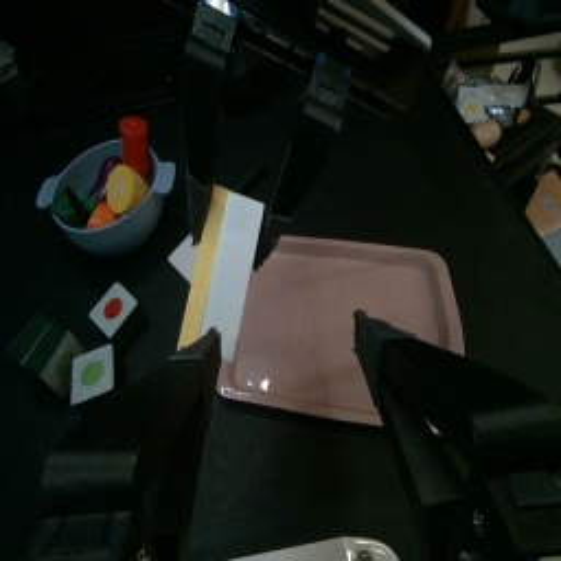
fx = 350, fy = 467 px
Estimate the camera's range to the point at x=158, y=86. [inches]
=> Roughly 20.9 in.
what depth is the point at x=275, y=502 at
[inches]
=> Roughly 10.6 in.
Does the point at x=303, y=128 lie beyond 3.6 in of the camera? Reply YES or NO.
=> YES.
